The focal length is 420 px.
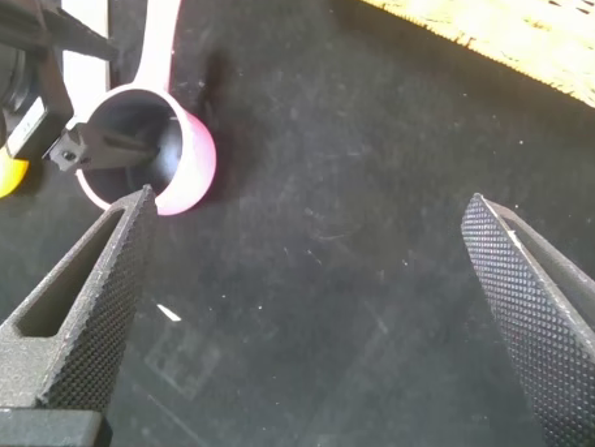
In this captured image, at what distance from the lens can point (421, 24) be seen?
0.287 meters

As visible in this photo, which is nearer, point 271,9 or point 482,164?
point 482,164

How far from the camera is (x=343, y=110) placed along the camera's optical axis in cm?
30.0

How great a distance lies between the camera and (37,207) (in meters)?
0.357

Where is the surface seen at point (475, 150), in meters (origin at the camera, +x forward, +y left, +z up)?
(0.278, -0.115, 0.047)

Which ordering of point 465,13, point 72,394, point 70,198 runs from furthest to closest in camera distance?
point 70,198 > point 465,13 > point 72,394

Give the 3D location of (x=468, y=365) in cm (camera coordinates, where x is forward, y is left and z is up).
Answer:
(27.3, -10.9, -9.1)

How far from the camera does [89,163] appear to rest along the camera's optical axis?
259 millimetres

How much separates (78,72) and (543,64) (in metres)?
0.340

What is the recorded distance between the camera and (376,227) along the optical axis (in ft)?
0.953

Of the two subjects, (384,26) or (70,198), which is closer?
(384,26)

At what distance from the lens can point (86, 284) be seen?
0.091 meters

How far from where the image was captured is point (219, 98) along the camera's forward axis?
1.055ft

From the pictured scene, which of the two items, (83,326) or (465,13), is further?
(465,13)

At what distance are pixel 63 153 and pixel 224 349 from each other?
0.570 feet

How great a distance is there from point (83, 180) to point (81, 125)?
0.169 feet

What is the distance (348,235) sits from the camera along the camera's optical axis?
0.295m

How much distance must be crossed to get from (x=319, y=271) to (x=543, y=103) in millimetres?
178

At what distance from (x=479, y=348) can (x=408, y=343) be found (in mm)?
44

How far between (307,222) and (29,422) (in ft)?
0.807

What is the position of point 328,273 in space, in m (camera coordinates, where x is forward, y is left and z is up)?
(0.296, -0.021, -0.035)

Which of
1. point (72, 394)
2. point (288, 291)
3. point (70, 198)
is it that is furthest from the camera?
point (70, 198)

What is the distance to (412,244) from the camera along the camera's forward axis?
28.5 centimetres
